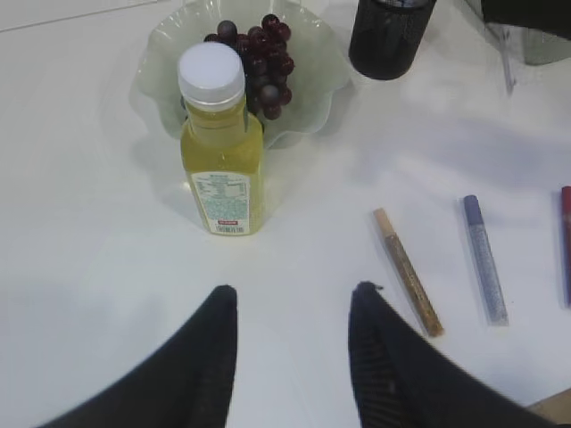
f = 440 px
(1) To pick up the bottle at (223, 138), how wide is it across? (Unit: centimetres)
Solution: 6.0 centimetres
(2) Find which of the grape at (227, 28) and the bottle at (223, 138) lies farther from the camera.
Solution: The grape
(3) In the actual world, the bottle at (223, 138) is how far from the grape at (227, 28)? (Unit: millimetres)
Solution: 167 millimetres
